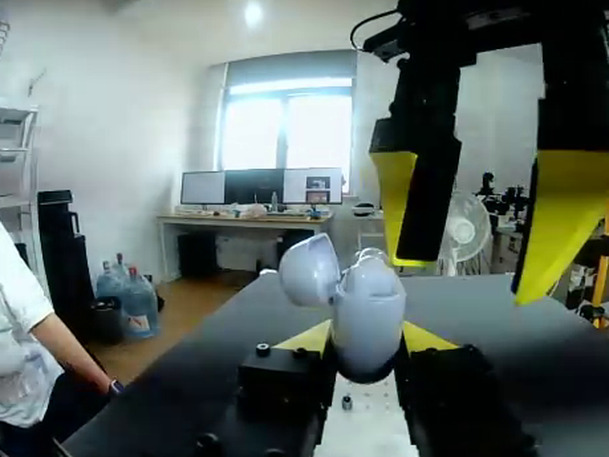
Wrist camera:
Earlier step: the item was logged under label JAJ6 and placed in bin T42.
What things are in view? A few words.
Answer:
Robot grippers, white object, monitors, desk, fan, water bottles, window, person
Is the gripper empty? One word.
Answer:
No
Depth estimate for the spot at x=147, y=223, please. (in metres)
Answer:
2.50 m.
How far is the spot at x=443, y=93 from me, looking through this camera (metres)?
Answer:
0.08 m.
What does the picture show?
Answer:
A gripper with yellow-tipped fingers holds a rounded white object over a dark table, in a room with monitors on a desk, a window, a fan and a person at the left.
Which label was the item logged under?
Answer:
The item was logged under label JAJ6.
